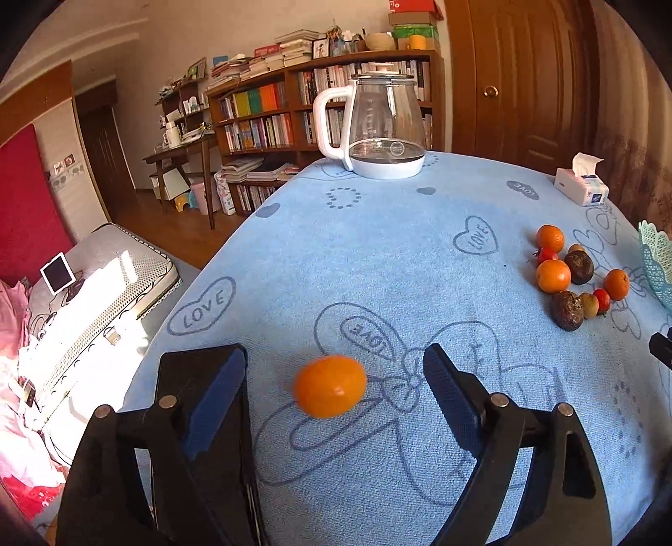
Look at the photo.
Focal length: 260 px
### From this vantage point, how far off is the lone orange? (Unit: millimeters) Roughly is fine.
129

### Estimate depth: the spot at pixel x=140, y=176. (Unit: millimeters) Roughly is fine.
3236

### Where in the image do you see a blue tablecloth, and how far from the camera (in millimeters)?
x=378, y=261, 252 mm

### Check: the spot at pixel x=246, y=284 nearer than 420 mm to camera?
Yes

